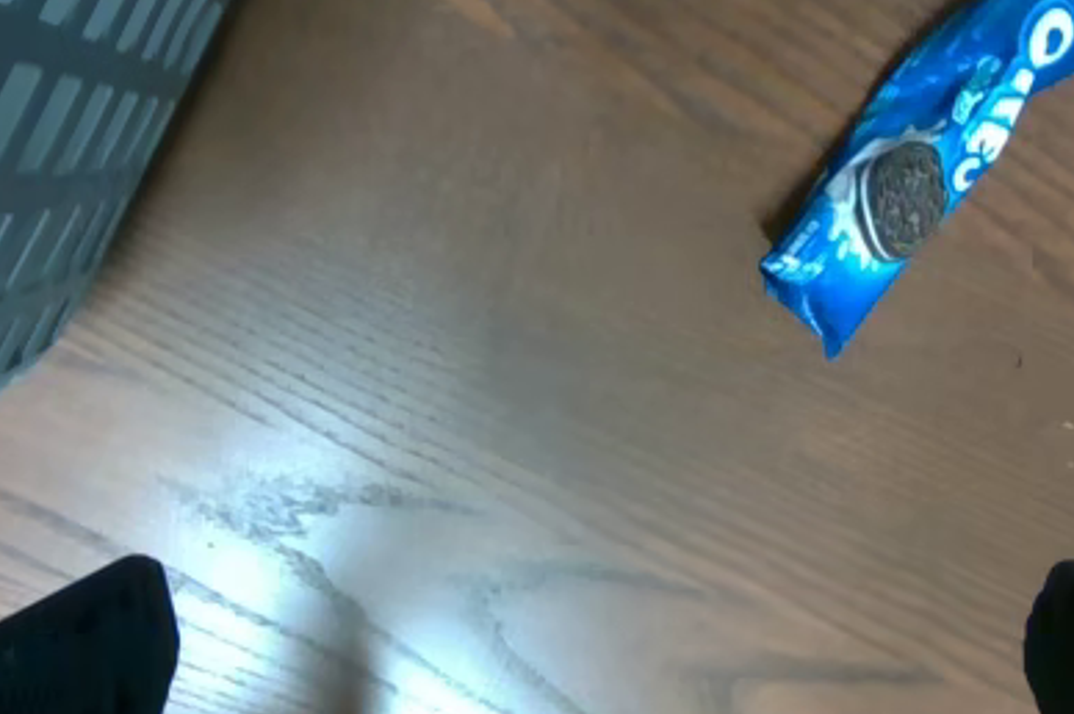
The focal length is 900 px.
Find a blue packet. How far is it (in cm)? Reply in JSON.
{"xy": [1036, 31], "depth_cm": 34.0}
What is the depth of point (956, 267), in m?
0.390
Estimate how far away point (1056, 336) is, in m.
0.399
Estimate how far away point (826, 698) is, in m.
0.402
